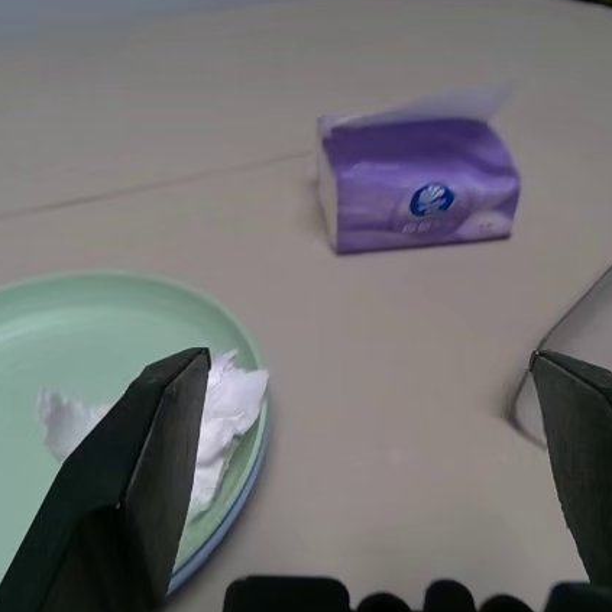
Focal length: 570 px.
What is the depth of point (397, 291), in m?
0.331
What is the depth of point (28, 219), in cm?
39.9
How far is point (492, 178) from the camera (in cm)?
34.1
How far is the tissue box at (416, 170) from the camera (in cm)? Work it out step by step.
Physical span ~ 8.8 cm
Opposite edges: (407, 105), (427, 245)
Apparent span = sqrt((427 - 407)**2 + (245 - 105)**2) = 141 px
Depth = focal length * physical span / apparent span = 570 * 8.8 / 141 = 35.6 cm
